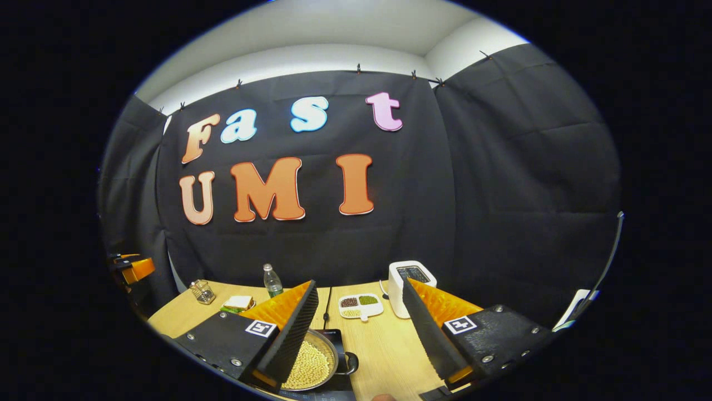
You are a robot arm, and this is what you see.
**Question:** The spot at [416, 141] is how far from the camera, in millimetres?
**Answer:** Around 873 mm

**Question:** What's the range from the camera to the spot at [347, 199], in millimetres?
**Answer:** Around 813 mm

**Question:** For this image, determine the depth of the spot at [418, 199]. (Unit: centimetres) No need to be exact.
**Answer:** Around 88 cm

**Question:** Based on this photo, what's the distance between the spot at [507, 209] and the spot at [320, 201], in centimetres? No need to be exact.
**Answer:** Around 88 cm

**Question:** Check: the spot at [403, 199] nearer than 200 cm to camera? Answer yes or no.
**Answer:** Yes

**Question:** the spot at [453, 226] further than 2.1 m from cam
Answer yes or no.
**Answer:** No

